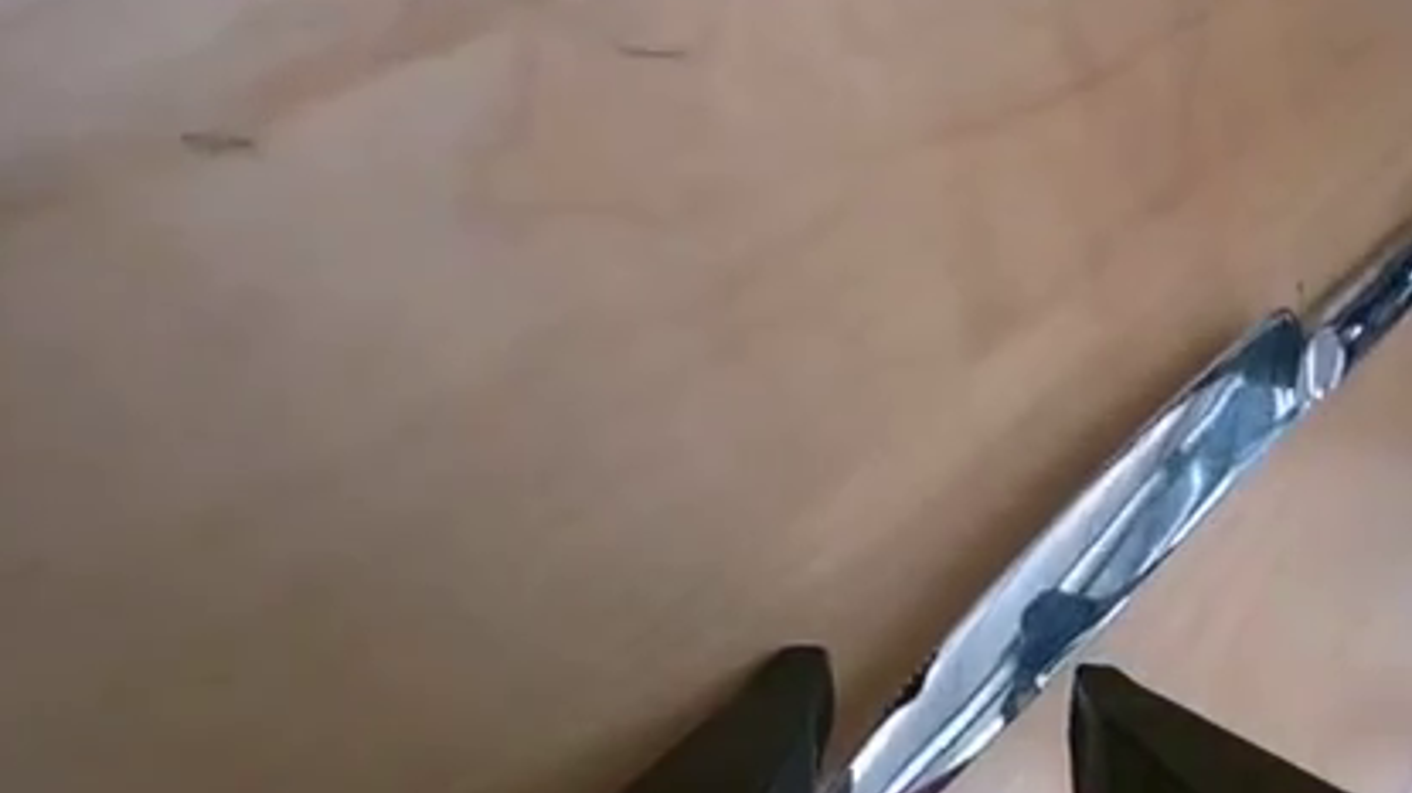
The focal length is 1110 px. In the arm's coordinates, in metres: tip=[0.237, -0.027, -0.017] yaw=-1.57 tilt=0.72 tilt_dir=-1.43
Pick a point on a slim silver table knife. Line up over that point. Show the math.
Slim silver table knife: at (1199, 444)
Where the gripper would land: (943, 713)
Offset right in the image: about 0.044 m
Offset up in the image: about 0.021 m
Image right, in the arm's axes = (cos(yaw), sin(yaw)) = (cos(-1.57), sin(-1.57)) = (0.001, -1.000)
Image up, in the arm's axes = (-sin(yaw), cos(yaw)) = (1.000, 0.001)
Move = offset right * image right + offset up * image up = 0.044 * (0.001, -1.000) + 0.021 * (1.000, 0.001) = (0.021, -0.044) m
New position = tip + move = (0.237, -0.027) + (0.021, -0.044) = (0.258, -0.071) m
Length of the move = sqrt(0.021^2 + (-0.044)^2) = 0.049 m
Lined up before the move (within 0.02 m)? 0.049 >= 0.02, so no
